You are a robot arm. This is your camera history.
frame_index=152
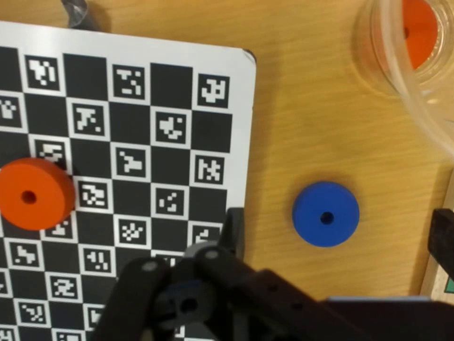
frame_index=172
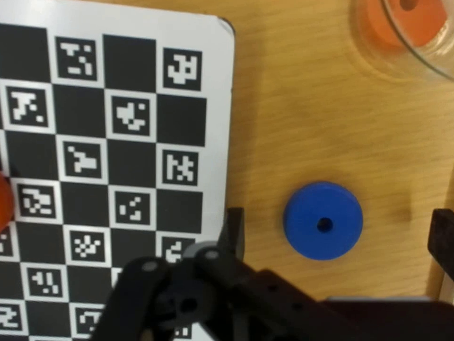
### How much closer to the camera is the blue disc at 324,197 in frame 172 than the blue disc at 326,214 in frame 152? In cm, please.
3.9 centimeters

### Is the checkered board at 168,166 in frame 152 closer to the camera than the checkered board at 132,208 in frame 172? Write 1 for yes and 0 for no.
0

